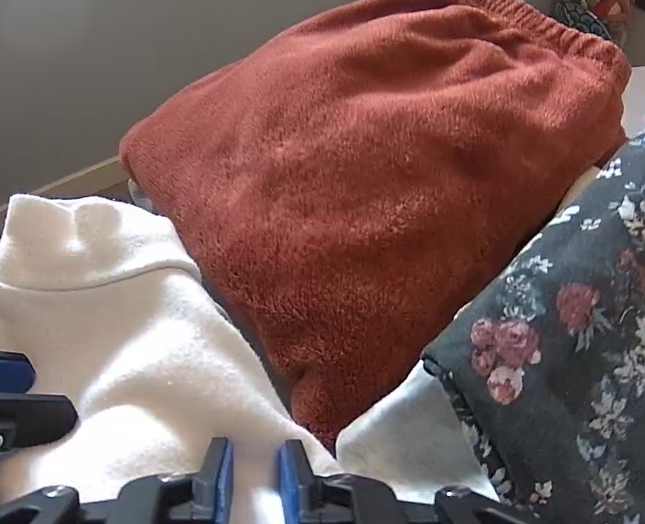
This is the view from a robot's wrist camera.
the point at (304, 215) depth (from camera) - 0.248 m
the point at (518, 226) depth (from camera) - 0.255 m
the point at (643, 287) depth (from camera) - 0.184 m
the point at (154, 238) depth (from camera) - 0.174 m
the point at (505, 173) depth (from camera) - 0.254 m
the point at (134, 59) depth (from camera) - 1.061 m
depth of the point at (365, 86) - 0.282 m
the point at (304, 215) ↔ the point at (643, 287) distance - 0.155 m
